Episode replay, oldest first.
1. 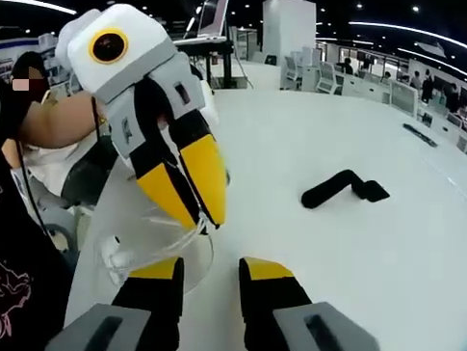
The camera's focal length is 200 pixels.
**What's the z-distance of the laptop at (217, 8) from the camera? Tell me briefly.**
It's about 596 millimetres away.

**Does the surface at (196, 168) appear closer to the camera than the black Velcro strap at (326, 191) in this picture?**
Yes.

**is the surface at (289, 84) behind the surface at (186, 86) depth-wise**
Yes.

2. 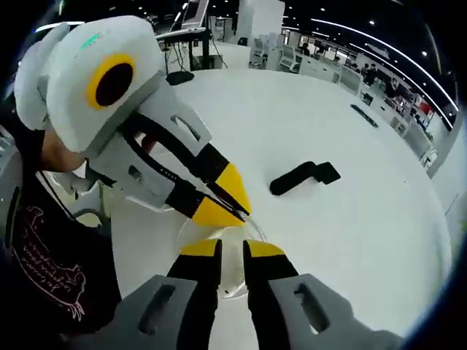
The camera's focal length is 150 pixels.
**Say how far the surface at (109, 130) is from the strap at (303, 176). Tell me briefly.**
~192 millimetres

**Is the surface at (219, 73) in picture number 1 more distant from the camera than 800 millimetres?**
Yes.

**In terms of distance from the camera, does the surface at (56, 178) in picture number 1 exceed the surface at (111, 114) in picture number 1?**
Yes.

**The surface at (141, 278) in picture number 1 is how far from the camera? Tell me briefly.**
The camera is 82 millimetres from the surface at (141, 278) in picture number 1.

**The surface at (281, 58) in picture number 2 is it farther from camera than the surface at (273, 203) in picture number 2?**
Yes.

